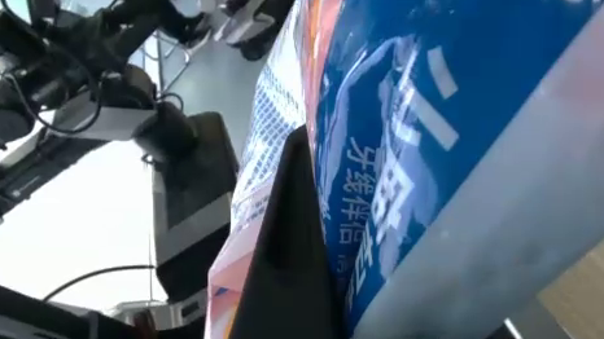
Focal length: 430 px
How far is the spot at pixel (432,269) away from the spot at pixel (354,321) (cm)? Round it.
2 centimeters
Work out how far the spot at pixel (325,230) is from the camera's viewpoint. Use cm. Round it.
8 centimeters
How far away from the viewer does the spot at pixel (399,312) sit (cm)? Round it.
7 centimeters
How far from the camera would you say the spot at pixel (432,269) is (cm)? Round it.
6 centimeters
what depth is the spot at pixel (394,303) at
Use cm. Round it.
7 centimeters
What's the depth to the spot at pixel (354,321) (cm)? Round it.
7 centimeters
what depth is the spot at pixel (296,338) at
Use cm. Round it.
7 centimeters
